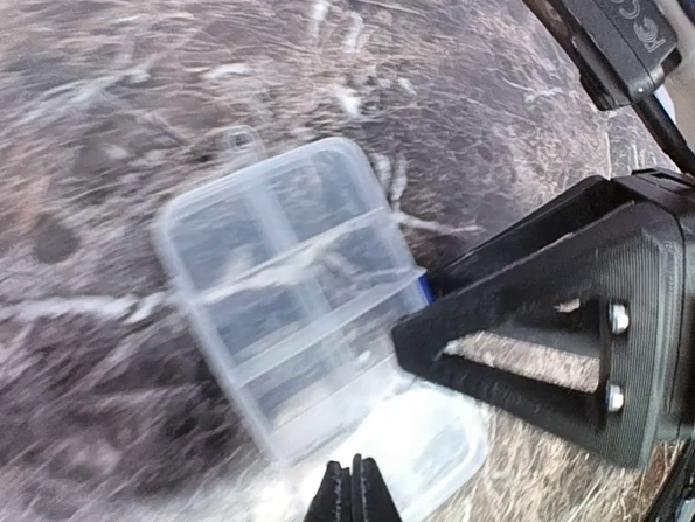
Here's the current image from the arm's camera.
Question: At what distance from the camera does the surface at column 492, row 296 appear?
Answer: 0.094 metres

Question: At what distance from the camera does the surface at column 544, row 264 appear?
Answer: 0.085 metres

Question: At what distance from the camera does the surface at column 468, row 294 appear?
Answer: 0.100 metres

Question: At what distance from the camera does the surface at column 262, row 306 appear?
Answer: 0.124 metres

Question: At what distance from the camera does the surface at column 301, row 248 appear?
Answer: 0.132 metres

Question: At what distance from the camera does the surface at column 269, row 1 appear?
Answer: 0.135 metres

